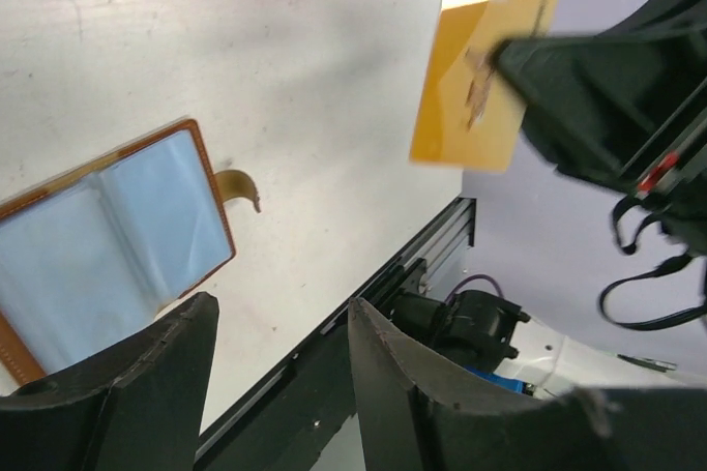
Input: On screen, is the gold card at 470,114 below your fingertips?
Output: no
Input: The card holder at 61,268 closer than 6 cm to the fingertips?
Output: no
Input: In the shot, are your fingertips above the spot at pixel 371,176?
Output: no
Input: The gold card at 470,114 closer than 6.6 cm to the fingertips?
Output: no
